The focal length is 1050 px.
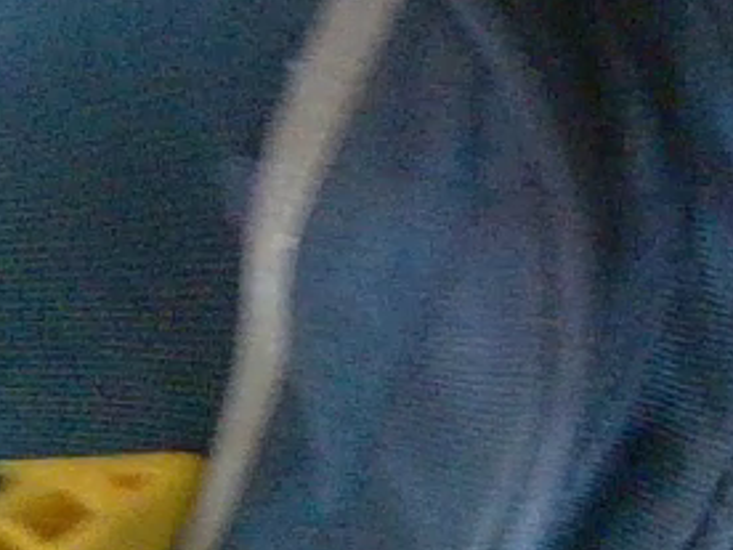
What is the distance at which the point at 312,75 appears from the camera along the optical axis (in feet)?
0.476

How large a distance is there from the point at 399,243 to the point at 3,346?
129 millimetres

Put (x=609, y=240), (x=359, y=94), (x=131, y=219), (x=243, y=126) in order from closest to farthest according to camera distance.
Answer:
1. (x=609, y=240)
2. (x=359, y=94)
3. (x=243, y=126)
4. (x=131, y=219)

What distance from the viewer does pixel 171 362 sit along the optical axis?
0.197 meters

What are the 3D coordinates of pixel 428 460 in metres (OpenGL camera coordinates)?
(0.009, -0.025, -0.142)

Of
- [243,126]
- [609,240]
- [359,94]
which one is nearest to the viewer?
[609,240]

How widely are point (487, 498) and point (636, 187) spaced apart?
4.5 centimetres

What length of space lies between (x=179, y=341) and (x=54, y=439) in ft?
0.183

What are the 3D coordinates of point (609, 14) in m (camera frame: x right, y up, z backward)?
(0.027, 0.029, -0.114)

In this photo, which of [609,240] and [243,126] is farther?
[243,126]

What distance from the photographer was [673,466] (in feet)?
0.403

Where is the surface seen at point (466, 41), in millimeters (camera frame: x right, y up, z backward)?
(11, 27, -119)

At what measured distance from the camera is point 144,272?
194mm

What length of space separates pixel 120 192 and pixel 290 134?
5.1 centimetres

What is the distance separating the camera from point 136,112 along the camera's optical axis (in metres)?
0.181

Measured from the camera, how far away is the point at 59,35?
189 millimetres

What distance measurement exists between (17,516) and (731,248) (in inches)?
5.42

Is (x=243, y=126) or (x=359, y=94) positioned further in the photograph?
(x=243, y=126)

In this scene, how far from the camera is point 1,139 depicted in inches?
8.32

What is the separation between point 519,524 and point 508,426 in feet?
0.042

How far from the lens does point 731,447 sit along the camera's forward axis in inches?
4.63

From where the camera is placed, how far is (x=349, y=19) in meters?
0.136

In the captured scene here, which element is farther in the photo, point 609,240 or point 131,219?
point 131,219
